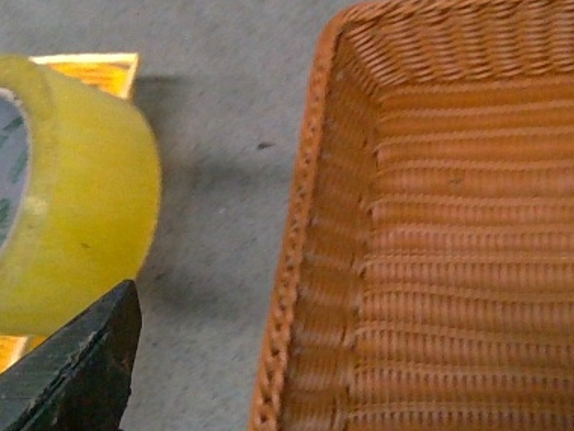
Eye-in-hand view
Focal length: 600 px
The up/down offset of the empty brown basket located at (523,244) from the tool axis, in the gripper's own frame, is 6.1 inches down.
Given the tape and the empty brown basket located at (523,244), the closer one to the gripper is the tape.
